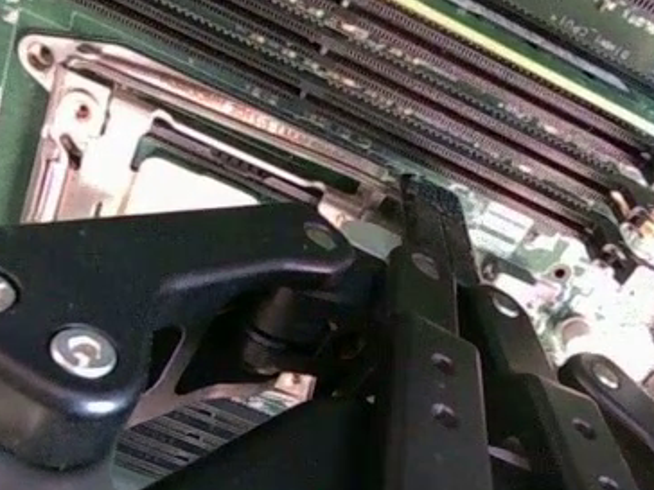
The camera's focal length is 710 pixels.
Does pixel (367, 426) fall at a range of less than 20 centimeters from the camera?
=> yes
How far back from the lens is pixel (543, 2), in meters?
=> 0.139 meters
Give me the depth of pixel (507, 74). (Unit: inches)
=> 5.5 inches
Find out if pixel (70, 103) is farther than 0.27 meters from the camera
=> no
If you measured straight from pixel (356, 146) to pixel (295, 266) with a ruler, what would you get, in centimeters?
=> 5.6 centimeters
